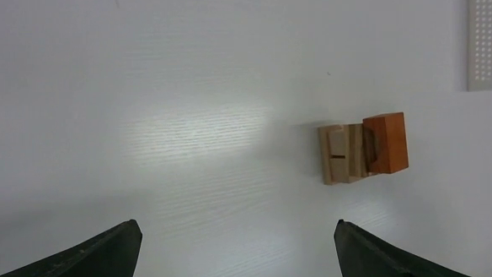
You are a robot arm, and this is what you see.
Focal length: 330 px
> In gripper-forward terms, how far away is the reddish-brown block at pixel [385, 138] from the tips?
About 17.2 cm
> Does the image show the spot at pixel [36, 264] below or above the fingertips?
Below
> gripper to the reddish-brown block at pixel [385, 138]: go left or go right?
Right
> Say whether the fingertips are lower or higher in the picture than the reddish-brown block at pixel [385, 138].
Lower
